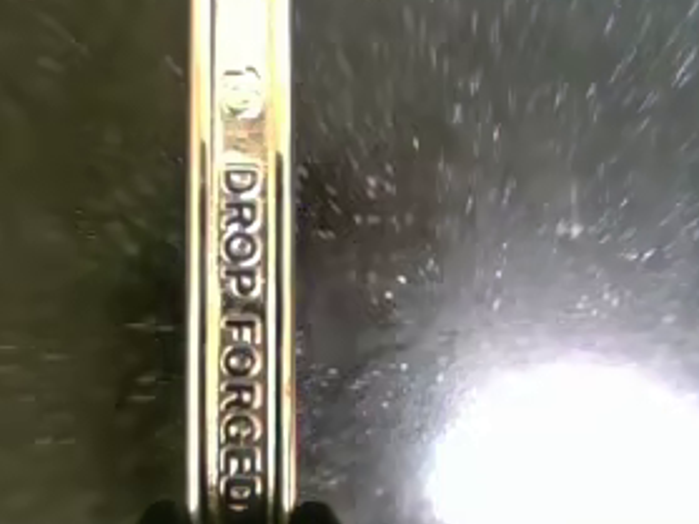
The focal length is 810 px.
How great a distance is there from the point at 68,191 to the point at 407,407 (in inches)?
2.61

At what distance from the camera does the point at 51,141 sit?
0.419 feet

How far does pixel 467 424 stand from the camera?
0.139 metres

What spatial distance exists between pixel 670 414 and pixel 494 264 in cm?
3.8

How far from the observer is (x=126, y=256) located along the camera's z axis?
0.130m

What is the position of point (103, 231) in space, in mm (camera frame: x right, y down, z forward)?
(-40, -5, 130)

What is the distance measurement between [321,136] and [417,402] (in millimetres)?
46

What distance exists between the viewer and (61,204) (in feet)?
0.422

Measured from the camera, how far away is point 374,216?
0.135m

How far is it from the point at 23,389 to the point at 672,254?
109 mm

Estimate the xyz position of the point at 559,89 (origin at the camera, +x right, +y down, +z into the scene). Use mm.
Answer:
(33, -28, 138)

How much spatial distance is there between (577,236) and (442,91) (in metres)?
0.032

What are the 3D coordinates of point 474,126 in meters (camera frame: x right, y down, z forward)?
(0.020, -0.022, 0.136)

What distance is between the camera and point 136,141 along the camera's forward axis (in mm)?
129

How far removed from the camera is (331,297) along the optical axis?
0.443 feet

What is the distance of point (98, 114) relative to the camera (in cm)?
12.8

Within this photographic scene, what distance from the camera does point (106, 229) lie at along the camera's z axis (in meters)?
0.130
